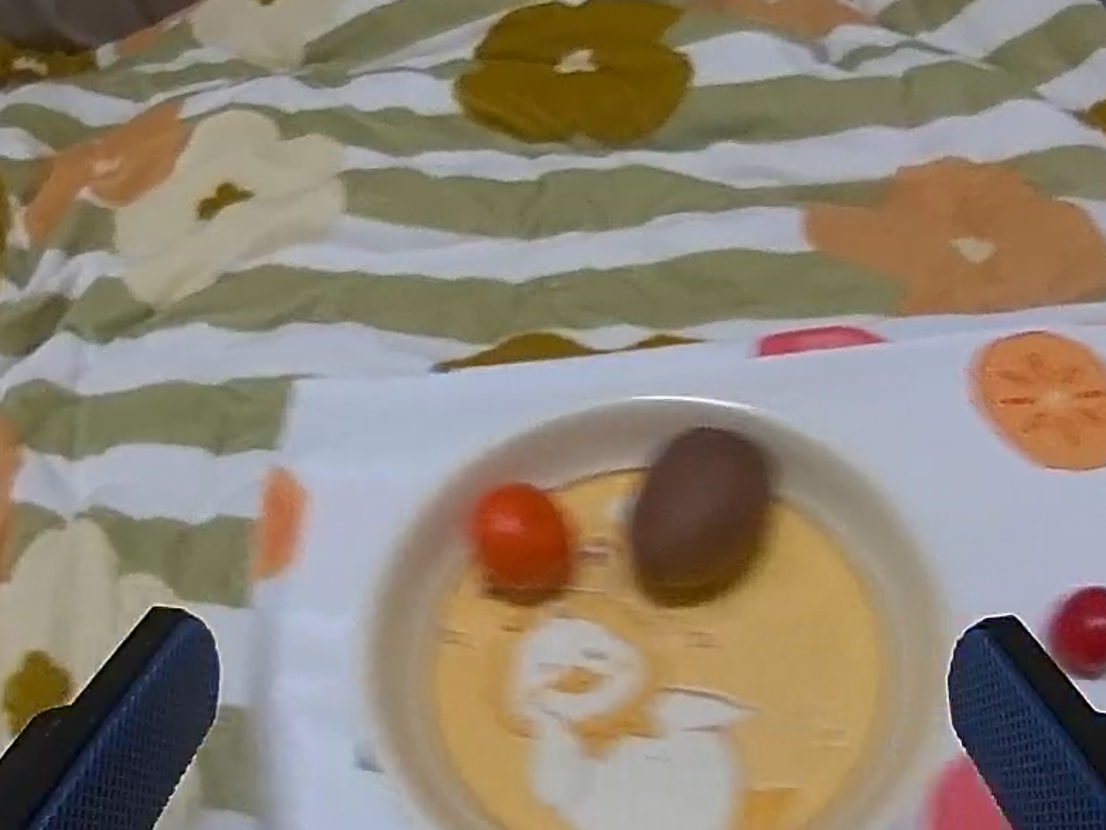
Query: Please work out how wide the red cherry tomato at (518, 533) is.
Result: 34 millimetres
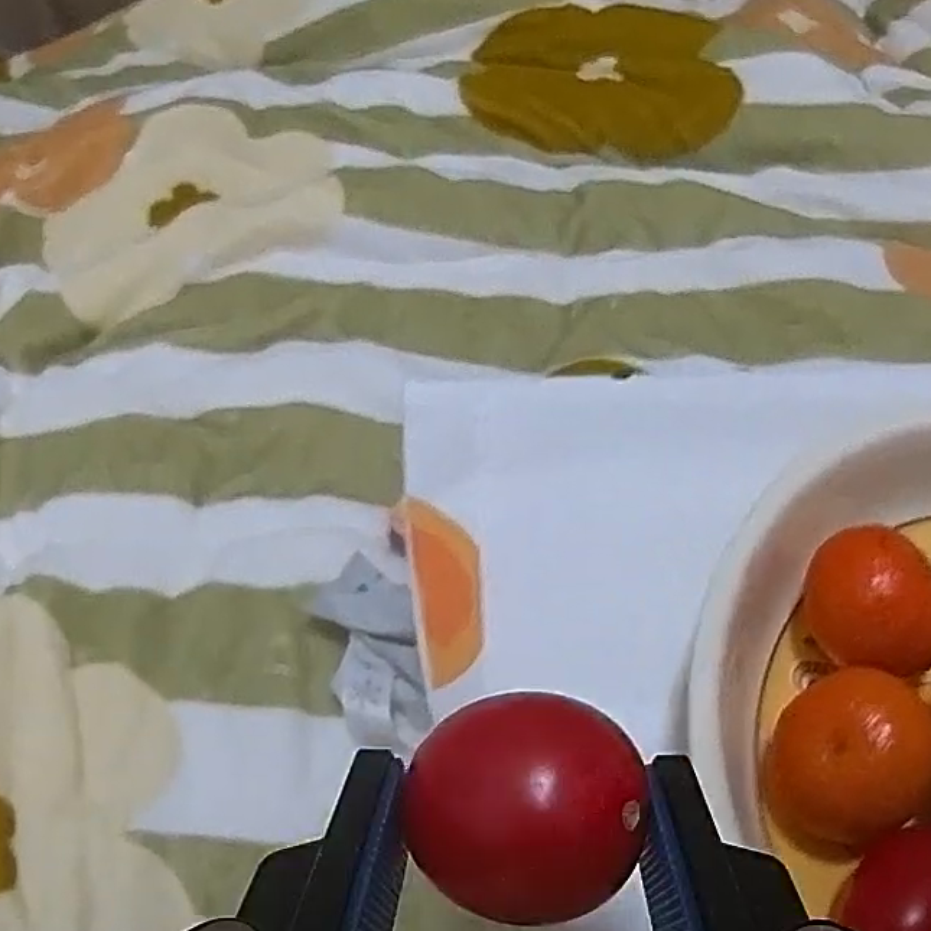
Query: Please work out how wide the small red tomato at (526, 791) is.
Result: 30 millimetres
